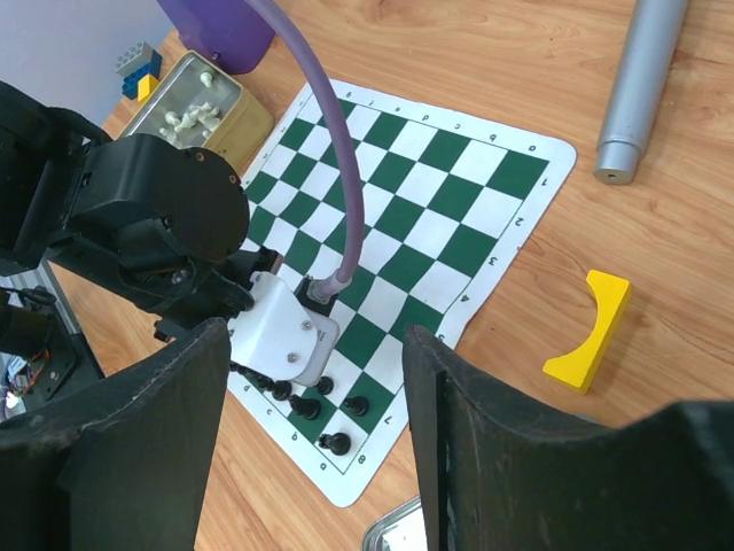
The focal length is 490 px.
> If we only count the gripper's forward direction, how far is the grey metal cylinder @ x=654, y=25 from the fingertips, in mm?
It's 278 mm.
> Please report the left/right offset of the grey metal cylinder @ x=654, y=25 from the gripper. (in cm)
Probably 23.5 cm to the right.
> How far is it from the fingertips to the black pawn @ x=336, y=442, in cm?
approx 26.1 cm
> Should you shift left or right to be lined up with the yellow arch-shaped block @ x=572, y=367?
Right, that's it.
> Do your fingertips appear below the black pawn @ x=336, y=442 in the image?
No.
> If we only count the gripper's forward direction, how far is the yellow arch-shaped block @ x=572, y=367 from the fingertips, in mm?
About 68 mm.
